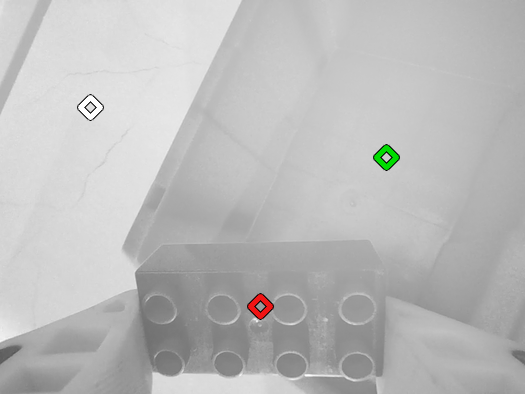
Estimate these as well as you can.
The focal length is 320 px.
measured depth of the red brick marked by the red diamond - 0.079 metres
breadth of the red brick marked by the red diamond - 0.034 metres
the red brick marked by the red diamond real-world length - 0.060 metres
